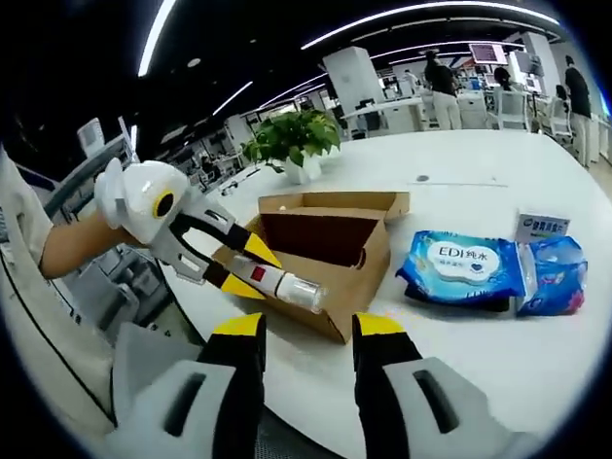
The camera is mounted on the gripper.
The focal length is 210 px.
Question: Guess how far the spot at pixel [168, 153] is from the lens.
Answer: Approx. 16.7 ft.

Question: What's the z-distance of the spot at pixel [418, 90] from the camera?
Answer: Approx. 11.6 ft.

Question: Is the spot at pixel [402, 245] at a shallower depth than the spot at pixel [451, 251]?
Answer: No.

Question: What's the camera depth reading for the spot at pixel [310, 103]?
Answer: Approx. 17.8 ft.

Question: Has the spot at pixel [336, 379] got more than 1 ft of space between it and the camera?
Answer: No.

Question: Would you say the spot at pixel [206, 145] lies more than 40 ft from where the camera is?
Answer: No.

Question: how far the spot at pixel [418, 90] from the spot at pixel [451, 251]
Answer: Approx. 17.5 ft.

